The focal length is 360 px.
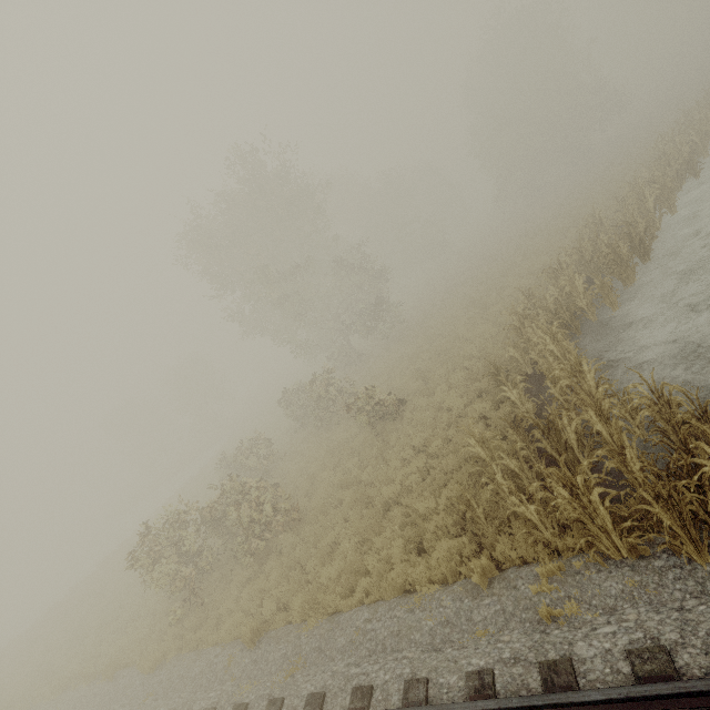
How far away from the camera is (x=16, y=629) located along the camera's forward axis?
3009 cm

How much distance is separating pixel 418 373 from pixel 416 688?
1273cm

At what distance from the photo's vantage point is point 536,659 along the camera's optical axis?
461 cm

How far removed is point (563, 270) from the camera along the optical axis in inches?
509

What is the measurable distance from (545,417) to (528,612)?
17.8ft

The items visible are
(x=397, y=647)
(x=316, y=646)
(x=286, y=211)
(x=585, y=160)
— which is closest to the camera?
(x=397, y=647)

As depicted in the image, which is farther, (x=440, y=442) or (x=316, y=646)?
(x=440, y=442)

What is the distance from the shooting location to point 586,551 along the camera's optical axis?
5500 mm

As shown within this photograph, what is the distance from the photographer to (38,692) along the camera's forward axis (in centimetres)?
1388

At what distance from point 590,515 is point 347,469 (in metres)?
9.99

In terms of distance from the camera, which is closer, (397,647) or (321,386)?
(397,647)

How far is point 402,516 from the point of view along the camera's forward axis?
9.40 m

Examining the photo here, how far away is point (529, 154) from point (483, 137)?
571cm

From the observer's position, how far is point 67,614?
21922 millimetres

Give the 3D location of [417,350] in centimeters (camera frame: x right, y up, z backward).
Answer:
(368, 29, -2084)

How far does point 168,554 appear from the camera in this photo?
11.8 m

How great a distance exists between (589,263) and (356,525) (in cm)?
1305

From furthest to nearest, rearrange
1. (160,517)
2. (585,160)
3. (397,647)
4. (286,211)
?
(585,160), (286,211), (160,517), (397,647)

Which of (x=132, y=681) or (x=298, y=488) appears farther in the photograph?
(x=298, y=488)

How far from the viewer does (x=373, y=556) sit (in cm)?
856

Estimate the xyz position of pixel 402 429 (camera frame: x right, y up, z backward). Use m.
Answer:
(1.83, -2.90, -13.77)

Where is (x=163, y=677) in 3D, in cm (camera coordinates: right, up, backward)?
(-527, -887, -977)
